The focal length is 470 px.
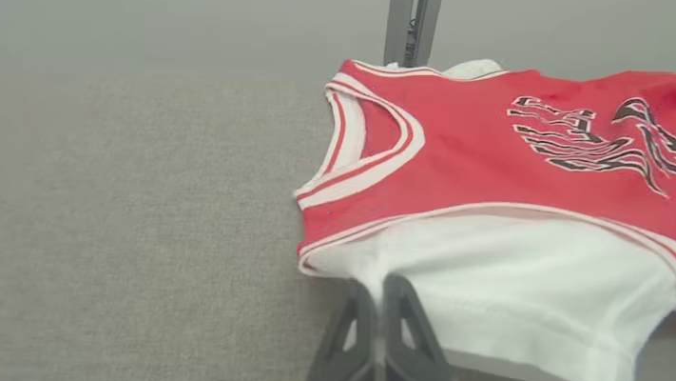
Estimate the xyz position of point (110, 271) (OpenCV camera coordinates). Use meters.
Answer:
(-0.112, 0.041, 0.238)

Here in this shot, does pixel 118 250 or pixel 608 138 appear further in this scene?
pixel 608 138

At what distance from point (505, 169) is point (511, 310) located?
0.158 meters

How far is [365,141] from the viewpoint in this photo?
1.018 ft

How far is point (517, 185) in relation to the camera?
0.255 meters

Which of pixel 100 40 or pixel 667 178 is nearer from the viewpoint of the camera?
pixel 667 178

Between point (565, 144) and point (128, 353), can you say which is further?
point (565, 144)

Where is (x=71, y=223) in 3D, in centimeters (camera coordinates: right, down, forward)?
(-14.2, 1.8, 26.3)

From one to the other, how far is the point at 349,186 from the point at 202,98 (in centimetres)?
17.2

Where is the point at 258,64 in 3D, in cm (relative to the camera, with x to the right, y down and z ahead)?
(-11.3, -18.1, 72.1)

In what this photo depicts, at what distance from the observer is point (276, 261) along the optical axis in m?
0.246

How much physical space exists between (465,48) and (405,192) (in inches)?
21.21

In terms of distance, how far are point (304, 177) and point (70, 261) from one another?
0.438ft

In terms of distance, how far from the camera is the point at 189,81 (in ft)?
1.324

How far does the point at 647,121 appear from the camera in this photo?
0.335 metres

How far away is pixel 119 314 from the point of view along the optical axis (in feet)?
0.721

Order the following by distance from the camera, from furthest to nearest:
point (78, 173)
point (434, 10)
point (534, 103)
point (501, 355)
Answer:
point (434, 10) > point (534, 103) > point (78, 173) > point (501, 355)

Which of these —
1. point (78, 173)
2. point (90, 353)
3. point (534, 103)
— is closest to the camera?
point (90, 353)

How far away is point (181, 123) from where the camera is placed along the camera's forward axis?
0.345 metres

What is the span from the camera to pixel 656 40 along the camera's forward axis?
0.692 metres

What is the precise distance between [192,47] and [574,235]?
26.19 inches

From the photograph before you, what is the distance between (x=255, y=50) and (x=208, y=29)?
0.218ft

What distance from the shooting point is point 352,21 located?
2.256ft
